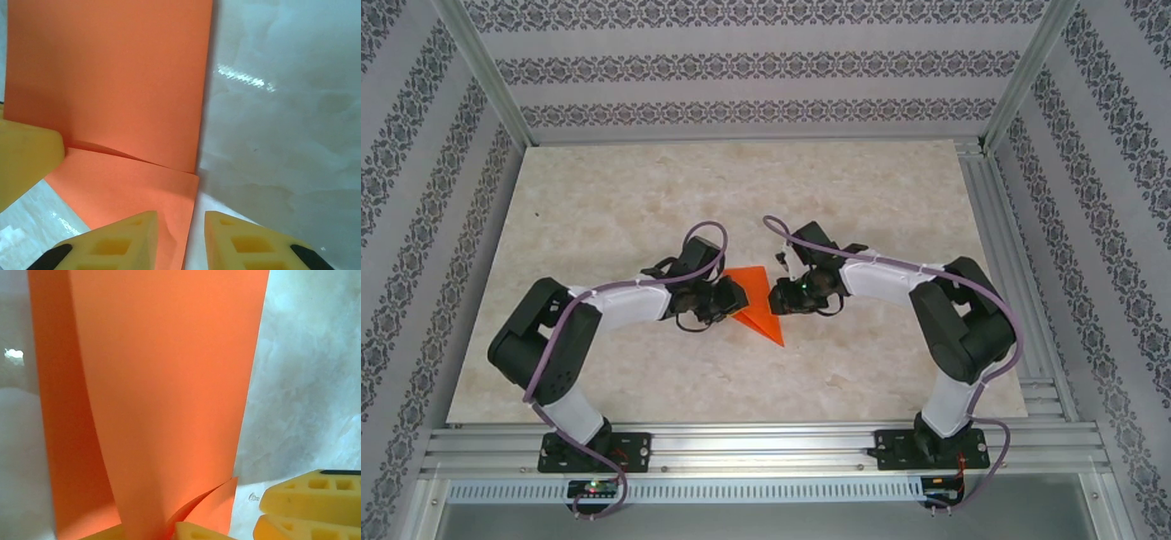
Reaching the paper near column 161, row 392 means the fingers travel 0.001 m to the right, 0.042 m up and 0.030 m forward.
